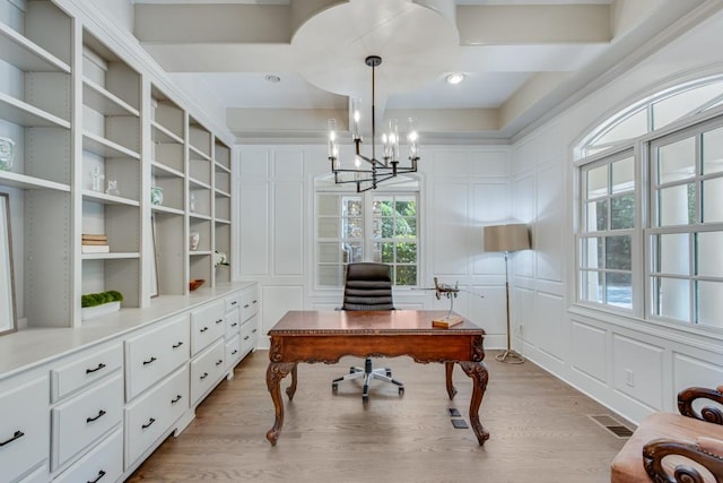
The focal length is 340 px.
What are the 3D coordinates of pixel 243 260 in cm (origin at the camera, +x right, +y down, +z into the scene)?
(-152, 25, 442)

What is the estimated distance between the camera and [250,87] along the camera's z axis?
362 cm

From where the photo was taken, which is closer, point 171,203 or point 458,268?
point 171,203

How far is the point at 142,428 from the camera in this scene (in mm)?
1957

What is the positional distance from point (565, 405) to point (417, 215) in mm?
2597

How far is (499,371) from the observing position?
3.60 m

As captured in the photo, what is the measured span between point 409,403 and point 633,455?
168 cm

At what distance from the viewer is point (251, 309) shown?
4016mm

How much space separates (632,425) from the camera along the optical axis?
8.15 feet

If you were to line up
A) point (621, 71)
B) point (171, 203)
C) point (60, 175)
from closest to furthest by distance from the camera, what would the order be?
point (60, 175) < point (621, 71) < point (171, 203)

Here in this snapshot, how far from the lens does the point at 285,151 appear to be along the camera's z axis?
176 inches

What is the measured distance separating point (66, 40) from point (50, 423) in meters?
1.91

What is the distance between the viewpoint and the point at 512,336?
4355 mm

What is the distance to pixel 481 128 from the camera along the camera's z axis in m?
4.17

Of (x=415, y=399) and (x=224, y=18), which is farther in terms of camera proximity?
(x=415, y=399)

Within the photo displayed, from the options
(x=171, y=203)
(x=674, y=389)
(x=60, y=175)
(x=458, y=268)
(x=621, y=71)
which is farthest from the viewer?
(x=458, y=268)

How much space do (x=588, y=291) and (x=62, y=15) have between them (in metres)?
4.26

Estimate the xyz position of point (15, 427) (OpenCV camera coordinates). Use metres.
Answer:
(-1.24, 0.66, 1.23)

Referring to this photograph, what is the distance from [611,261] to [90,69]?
4.14 meters

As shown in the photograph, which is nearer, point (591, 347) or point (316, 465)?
point (316, 465)

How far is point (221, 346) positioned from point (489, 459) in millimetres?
2316

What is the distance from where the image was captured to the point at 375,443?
7.45 ft

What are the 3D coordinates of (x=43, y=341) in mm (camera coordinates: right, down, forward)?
(-1445, 452, 1562)
